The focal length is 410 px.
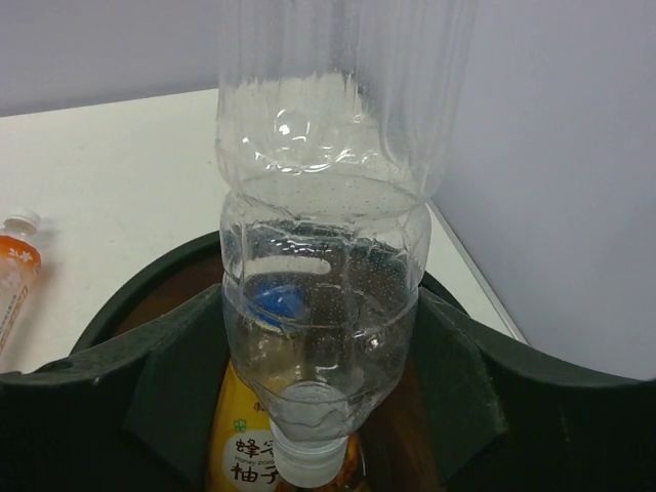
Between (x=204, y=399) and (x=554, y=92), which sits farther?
(x=554, y=92)

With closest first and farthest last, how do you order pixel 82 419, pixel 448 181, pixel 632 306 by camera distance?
pixel 82 419, pixel 632 306, pixel 448 181

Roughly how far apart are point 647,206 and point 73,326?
55.9 centimetres

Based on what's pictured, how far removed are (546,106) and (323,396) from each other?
1.343 feet

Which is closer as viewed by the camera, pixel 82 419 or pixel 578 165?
pixel 82 419

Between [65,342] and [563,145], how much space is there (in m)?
0.54

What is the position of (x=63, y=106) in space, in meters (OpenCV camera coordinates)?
(-0.398, -0.210, 0.604)

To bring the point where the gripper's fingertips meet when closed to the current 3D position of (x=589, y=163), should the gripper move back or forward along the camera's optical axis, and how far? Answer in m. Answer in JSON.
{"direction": "forward", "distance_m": 0.238}

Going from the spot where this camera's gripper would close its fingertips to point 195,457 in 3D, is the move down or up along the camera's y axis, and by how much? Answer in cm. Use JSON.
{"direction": "down", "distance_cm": 4.2}

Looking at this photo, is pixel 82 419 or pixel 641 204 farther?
pixel 641 204

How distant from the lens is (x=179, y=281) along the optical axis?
196 mm

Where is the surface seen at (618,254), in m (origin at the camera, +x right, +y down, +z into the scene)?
(0.281, 0.010, 0.383)

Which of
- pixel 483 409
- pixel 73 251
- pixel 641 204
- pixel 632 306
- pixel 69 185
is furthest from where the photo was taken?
pixel 69 185

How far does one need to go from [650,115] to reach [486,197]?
210 mm

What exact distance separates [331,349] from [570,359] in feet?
1.47

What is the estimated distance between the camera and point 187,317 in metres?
0.11

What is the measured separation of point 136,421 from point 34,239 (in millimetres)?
491

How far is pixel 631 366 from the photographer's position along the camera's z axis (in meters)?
0.40

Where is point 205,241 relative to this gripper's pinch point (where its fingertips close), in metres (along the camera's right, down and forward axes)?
(-0.055, -0.020, 0.045)

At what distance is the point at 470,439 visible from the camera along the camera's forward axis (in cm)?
8.8

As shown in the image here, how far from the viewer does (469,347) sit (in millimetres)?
89

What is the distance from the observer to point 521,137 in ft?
1.48

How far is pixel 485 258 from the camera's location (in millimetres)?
552

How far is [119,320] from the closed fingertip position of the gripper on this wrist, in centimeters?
9.1

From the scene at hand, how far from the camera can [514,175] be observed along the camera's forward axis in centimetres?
47.6

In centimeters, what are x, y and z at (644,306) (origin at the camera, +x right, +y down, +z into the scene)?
(29.8, 5.8, 37.3)

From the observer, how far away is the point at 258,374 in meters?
0.13
